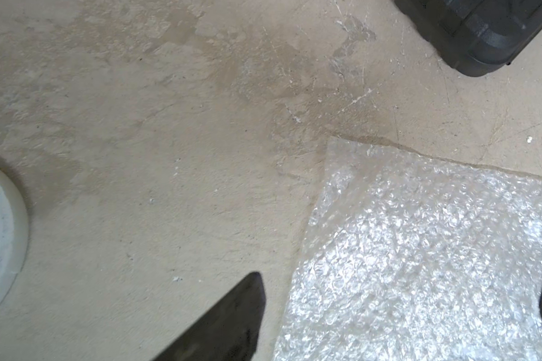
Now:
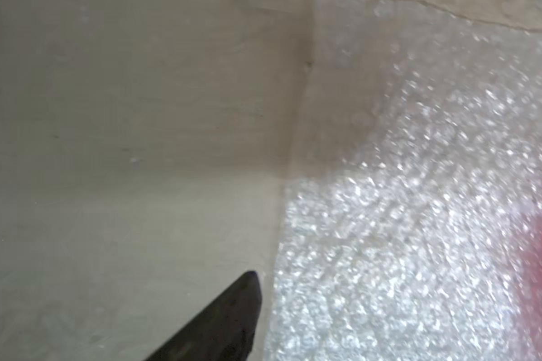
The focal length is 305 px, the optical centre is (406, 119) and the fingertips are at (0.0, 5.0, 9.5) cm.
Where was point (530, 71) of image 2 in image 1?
[474, 195]
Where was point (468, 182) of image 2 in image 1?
[430, 280]
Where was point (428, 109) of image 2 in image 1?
[400, 221]
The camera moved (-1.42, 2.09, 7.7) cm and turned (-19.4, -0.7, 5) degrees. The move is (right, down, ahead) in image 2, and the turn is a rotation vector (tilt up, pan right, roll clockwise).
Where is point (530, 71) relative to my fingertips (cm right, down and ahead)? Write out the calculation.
Match in image 1: (474, 195)
Lens distortion: small
With the camera's turn undone = (474, 195) rotated by (19.4, 0.7, -5) degrees = (478, 84)
Shift in x = 478 - 530 = -52 px
Pixels from centre = 478 - 406 = 72 px
Depth = (focal length * move right - pixels from centre * move ahead) / shift = (305 * (-1.42) - 72 * 7.7) / (-52) = (-433.1 - 554.4) / (-52) = -987.5 / (-52) = 19.0 cm
Right of the camera: about 7.8 cm
Down from the camera: about -2.8 cm
Offset = (right, down, depth) - fingertips = (7.8, -2.8, 19.0) - (0.0, 5.0, 9.5) = (7.8, -7.8, 9.5) cm
Would the fingertips close on that exact spot? no
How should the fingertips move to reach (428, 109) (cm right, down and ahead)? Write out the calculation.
Match in image 1: (400, 221)
Lens distortion: small, but non-square pixels can throw off triangulation
Estimated depth: about 17.6 cm
Right of the camera = (x - centre x) * depth / focal length = (428 - 406) * 17.6 / 305 = 1.3 cm
Down from the camera = (y - centre y) * depth / focal length = (109 - 119) * 17.6 / 305 = -0.6 cm
Offset = (right, down, depth) - fingertips = (1.3, -0.6, 17.6) - (0.0, 5.0, 9.5) = (1.3, -5.6, 8.1) cm
Would the fingertips close on that exact spot? no
